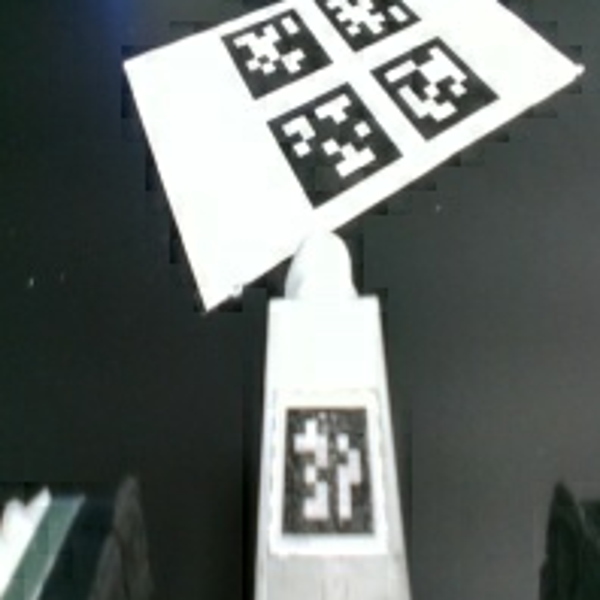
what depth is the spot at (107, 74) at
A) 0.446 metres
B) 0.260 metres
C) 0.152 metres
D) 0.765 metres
B

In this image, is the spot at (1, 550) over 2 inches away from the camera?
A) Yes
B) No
A

